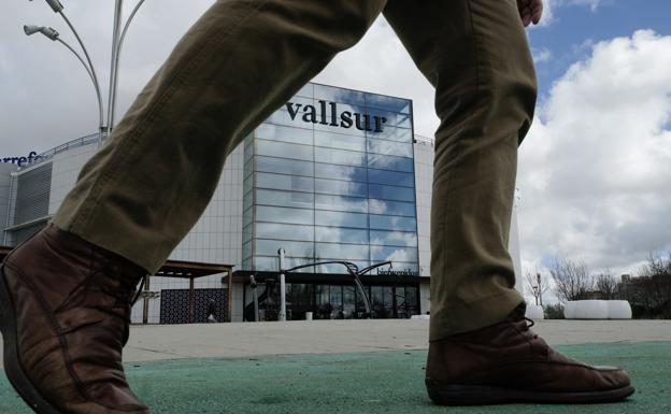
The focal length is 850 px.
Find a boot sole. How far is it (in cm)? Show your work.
Pixel: (514, 396)
Opposite edges: (428, 391), (628, 396)
Span in pixels = √((628 − 428)² + (396 − 391)²) = 200 px
Physical span ≈ 28.3 cm
Depth = focal length × physical span / span in pixels = 850 × 28.3 / 200 = 120.3 cm
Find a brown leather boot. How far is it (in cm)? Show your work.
Pixel: (514, 370)
Opposite edges: (428, 361), (632, 387)
Span in pixels = √((632 − 428)² + (387 − 361)²) = 206 px
Physical span ≈ 29.2 cm
Depth = focal length × physical span / span in pixels = 850 × 29.2 / 206 = 120.5 cm
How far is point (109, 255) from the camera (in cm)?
111.3
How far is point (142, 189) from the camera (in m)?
1.108
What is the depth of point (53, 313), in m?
1.108
